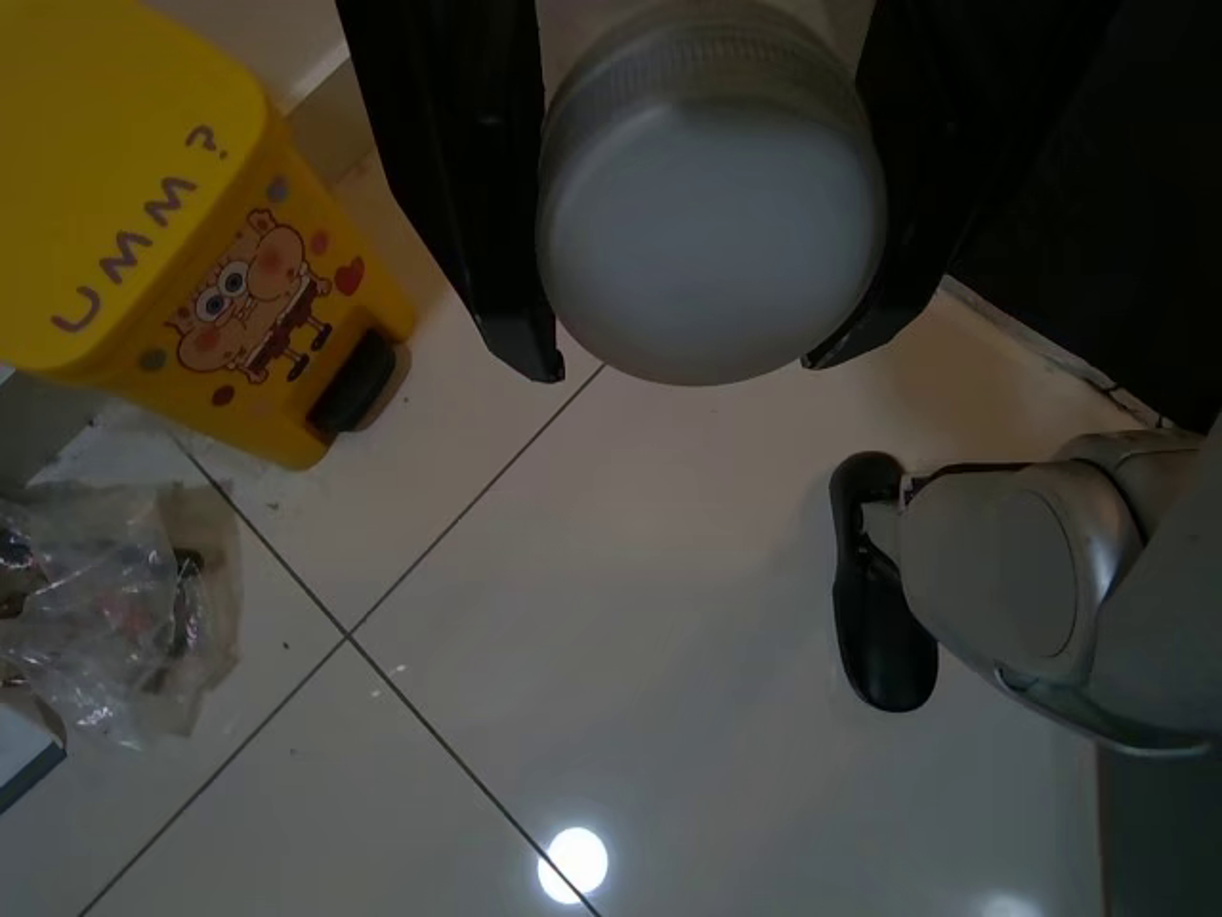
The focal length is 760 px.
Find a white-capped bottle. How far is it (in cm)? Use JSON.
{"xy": [711, 211], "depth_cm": 7.3}
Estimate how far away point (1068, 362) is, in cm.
61.5
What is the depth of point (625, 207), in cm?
7.2
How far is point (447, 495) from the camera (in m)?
0.653
